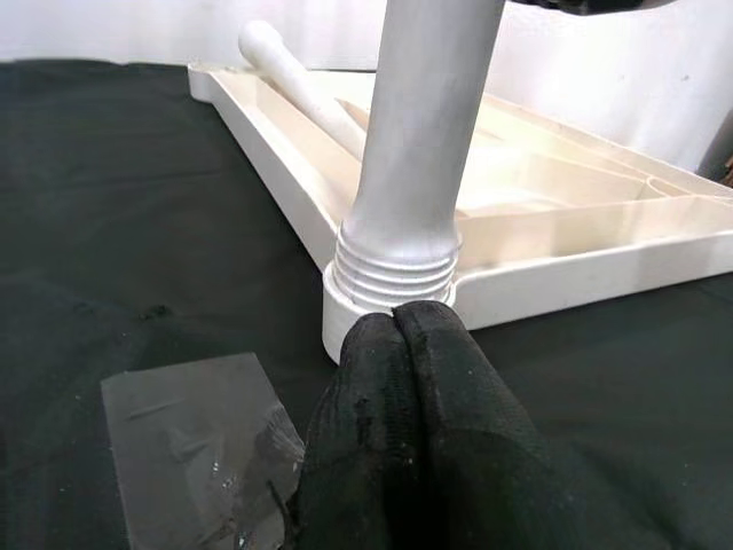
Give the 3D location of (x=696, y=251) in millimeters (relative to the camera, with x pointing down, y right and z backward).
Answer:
(-13, 205, -291)

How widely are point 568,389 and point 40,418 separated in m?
0.221

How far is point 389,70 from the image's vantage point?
0.146m

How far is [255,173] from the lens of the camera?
36.2 cm

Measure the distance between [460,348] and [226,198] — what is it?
28.6cm

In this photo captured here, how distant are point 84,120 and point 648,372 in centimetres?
48.6

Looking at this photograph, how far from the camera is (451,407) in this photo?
0.208 ft

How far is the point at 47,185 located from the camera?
318 millimetres

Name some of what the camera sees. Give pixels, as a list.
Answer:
- clear plastic bag [188, 431]

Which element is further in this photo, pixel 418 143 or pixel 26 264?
pixel 26 264

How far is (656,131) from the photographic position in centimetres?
98.0

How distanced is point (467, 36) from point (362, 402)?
11.6 cm

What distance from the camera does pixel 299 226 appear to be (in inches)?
10.49

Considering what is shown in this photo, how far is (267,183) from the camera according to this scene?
313 mm

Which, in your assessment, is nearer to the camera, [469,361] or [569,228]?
[469,361]

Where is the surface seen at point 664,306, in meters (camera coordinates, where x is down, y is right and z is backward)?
(0.021, 0.184, -0.288)

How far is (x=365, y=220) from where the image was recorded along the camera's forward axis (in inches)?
6.85

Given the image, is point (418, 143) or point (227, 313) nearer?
point (418, 143)
